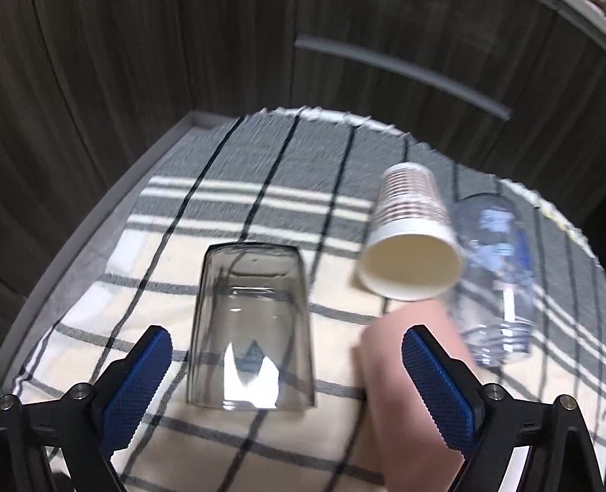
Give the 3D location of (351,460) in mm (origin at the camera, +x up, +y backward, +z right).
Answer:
(-134, -151, 32)

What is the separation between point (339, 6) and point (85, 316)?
748mm

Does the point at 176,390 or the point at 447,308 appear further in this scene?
the point at 447,308

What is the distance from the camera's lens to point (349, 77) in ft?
2.238

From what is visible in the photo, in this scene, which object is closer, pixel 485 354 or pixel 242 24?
pixel 485 354

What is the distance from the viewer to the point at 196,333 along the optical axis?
18.3cm

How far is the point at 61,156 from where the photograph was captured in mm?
512

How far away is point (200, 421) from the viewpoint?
0.155 meters

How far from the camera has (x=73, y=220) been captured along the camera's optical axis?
62.7 centimetres

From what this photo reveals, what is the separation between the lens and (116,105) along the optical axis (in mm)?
617

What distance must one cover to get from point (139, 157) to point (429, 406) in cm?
96.4

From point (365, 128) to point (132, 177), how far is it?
776 mm

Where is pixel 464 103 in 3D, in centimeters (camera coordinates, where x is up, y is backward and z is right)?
(35.0, -60.6, 40.6)

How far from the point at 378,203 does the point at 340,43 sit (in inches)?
24.17

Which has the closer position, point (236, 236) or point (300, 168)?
point (236, 236)

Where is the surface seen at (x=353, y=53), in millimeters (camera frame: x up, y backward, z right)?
(472, -622, 130)

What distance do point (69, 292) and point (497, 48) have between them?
1246 mm

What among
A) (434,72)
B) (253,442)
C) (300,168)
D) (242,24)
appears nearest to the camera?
(253,442)

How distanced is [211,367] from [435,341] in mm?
138

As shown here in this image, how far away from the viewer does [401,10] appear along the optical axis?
488 millimetres

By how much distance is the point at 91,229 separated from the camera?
710 mm

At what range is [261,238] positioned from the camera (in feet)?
0.762

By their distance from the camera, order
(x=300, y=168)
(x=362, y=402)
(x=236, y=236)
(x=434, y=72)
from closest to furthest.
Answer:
1. (x=362, y=402)
2. (x=236, y=236)
3. (x=300, y=168)
4. (x=434, y=72)
